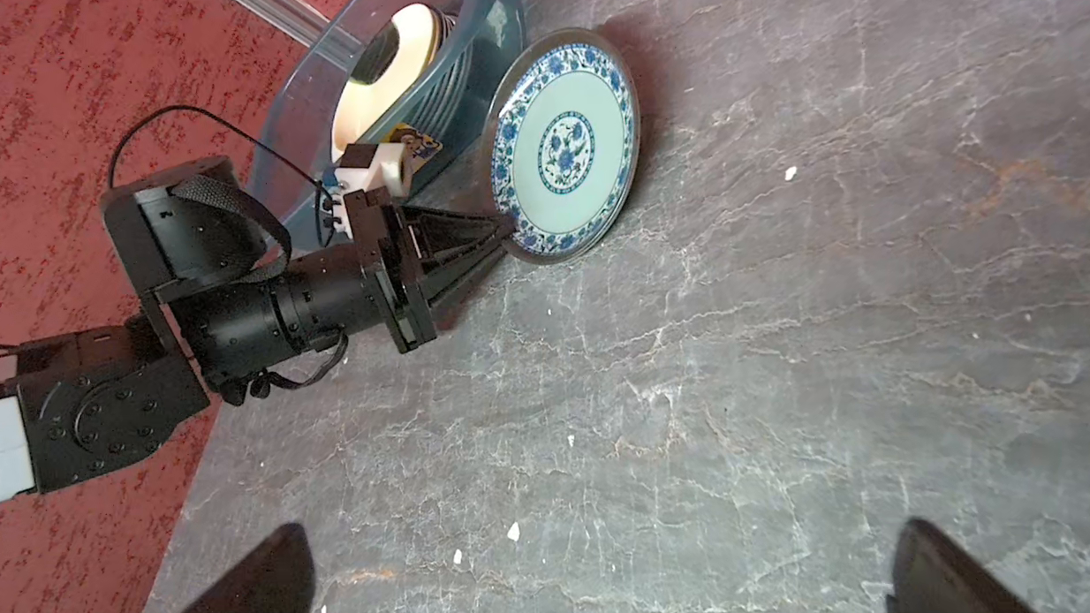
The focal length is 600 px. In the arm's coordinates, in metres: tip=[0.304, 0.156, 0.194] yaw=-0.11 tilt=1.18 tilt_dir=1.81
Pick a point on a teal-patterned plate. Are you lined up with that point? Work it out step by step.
Teal-patterned plate: at (568, 143)
Going straight down, the gripper lands at: (917, 603)
Error right in the image ≈ -0.146 m
Error up in the image ≈ 0.263 m
Image right, in the arm's axes = (cos(yaw), sin(yaw)) = (cos(-0.11), sin(-0.11)) = (0.994, -0.110)
Image up, in the arm's axes = (-sin(yaw), cos(yaw)) = (0.110, 0.994)
Move = error right · image right + error up · image up = -0.146 · (0.994, -0.110) + 0.263 · (0.110, 0.994) = (-0.116, 0.277) m
Goal = tip + move = (0.304, 0.156) + (-0.116, 0.277) = (0.188, 0.433) m
Distance to move = √((-0.116)² + 0.277²) = 0.300 m
Lined up (within 0.02 m)? 0.300 ≥ 0.02, so no
